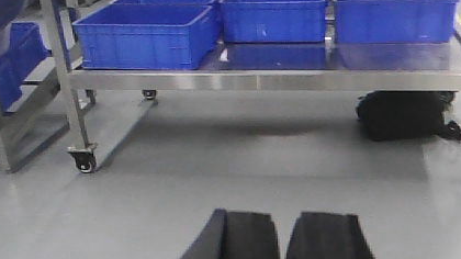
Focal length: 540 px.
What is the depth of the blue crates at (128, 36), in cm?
188.4
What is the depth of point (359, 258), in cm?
9.6
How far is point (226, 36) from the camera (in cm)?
210.1
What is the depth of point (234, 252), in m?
0.10
